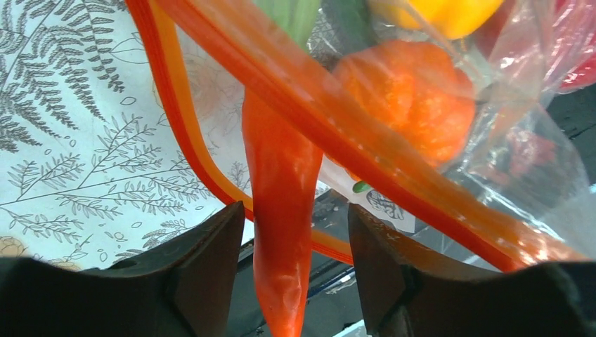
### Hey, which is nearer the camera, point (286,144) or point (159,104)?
point (286,144)

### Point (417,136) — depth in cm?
13.6

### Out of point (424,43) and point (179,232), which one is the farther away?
point (179,232)

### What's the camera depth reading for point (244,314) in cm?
26.5

